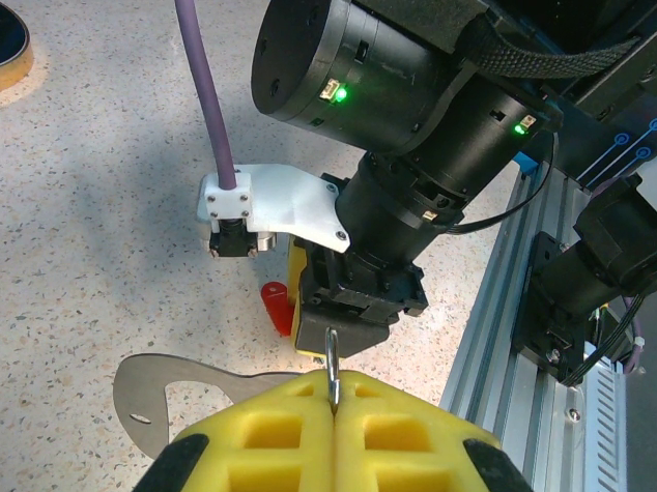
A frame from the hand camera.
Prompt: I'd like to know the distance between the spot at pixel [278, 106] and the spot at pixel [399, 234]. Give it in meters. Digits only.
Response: 0.091

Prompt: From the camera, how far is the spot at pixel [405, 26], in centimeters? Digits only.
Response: 13.0

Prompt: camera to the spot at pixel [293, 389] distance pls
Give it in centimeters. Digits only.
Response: 8.1

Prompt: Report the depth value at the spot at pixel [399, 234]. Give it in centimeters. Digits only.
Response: 20.0

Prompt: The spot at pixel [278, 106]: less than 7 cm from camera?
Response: no

